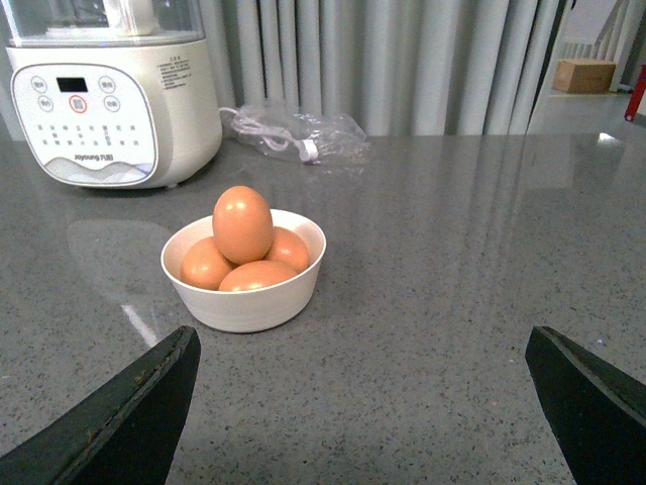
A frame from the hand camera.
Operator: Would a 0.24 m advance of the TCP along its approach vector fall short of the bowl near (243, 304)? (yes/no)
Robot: no
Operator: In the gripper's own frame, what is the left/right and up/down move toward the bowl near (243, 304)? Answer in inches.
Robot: The alignment correction needed for the bowl near (243, 304) in the gripper's own frame is 2.3 in to the left and 3.4 in down.
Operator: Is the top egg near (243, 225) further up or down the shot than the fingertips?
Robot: The top egg near (243, 225) is further up in the shot.
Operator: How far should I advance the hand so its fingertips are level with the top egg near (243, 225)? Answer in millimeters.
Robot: Looks like 163 mm.
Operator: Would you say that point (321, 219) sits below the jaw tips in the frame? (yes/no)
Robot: No.
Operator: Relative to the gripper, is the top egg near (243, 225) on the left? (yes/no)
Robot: yes
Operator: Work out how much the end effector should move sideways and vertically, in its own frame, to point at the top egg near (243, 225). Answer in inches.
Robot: Move the gripper 2.4 in to the left and 2.0 in down.
